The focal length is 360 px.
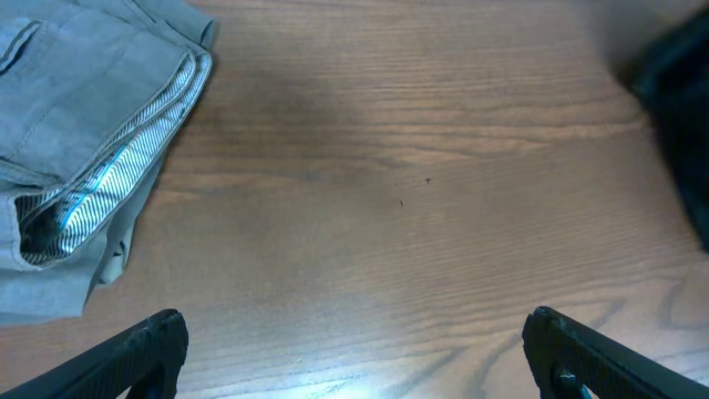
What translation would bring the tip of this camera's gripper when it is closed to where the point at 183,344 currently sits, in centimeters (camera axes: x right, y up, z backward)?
(-4.6, -0.5, -0.1)

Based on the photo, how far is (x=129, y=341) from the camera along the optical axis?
0.073 m

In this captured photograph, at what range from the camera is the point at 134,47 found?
0.874 feet

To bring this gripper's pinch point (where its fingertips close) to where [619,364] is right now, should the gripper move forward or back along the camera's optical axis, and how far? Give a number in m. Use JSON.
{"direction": "back", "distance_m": 0.031}

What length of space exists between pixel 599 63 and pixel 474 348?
0.388m

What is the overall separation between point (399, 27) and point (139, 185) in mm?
311

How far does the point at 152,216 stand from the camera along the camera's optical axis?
306 millimetres

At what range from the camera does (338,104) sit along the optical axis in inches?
14.39

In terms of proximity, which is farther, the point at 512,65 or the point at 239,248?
the point at 512,65

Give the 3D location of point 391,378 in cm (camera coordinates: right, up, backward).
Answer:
(3.0, -15.6, -31.4)

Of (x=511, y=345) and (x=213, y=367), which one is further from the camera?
(x=511, y=345)

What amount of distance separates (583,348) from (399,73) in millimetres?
358

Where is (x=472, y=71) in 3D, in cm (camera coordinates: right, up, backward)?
(13.1, 14.7, -40.9)

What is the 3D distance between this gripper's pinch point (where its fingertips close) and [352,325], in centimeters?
23.6

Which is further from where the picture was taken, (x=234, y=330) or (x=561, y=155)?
(x=561, y=155)

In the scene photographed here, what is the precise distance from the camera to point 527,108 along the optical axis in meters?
0.413

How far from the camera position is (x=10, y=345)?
266mm

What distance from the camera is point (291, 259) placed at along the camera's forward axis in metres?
0.321

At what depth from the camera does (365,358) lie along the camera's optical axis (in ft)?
1.030

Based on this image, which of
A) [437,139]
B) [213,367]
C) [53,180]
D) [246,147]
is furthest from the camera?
[437,139]

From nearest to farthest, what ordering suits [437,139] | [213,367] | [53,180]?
1. [53,180]
2. [213,367]
3. [437,139]

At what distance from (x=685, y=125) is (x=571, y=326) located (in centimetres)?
50.3

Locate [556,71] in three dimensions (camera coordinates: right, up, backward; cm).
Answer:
(24.3, 15.7, -43.5)

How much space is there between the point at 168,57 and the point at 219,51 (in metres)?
0.090

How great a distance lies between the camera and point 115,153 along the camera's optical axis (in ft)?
0.846

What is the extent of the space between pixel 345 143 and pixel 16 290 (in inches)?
10.35

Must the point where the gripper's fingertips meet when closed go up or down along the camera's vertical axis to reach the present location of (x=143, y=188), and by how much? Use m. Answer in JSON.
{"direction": "up", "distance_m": 0.043}
